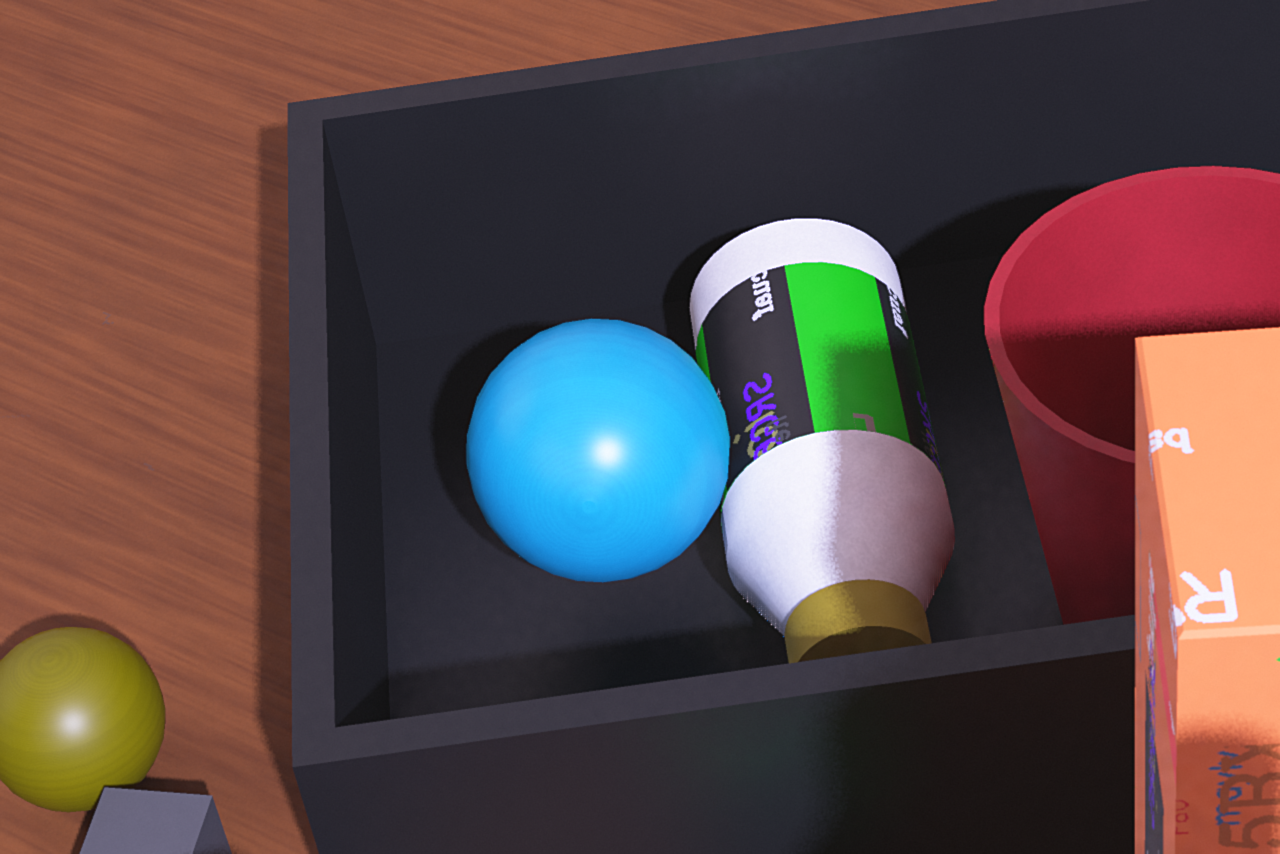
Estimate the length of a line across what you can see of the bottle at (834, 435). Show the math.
Actual span ≈ 4.5 cm
Edge pixels: (729, 451), (930, 421)
Span in the image = √((930 − 729)² + (451 − 421)²) = 203 px
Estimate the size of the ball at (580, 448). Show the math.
Actual span ≈ 5.6 cm
Edge pixels: (467, 442), (728, 458)
Span in the image = √((728 − 467)² + (458 − 442)²) = 261 px
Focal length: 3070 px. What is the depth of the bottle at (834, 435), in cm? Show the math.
Distance from the camera = focal length × actual span / span in the image = 3070 × 4.5 / 203 = 68.1 cm
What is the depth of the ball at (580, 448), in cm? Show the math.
Distance from the camera = focal length × actual span / span in the image = 3070 × 5.6 / 261 = 65.9 cm
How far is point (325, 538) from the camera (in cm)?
61.5
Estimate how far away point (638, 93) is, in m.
0.713
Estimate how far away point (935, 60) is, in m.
0.714
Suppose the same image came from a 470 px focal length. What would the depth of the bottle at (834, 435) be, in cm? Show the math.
Distance from the camera = focal length × actual span / span in the image = 470 × 4.5 / 203 = 10.4 cm
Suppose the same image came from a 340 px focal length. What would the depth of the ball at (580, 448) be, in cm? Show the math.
Distance from the camera = focal length × actual span / span in the image = 340 × 5.6 / 261 = 7.3 cm
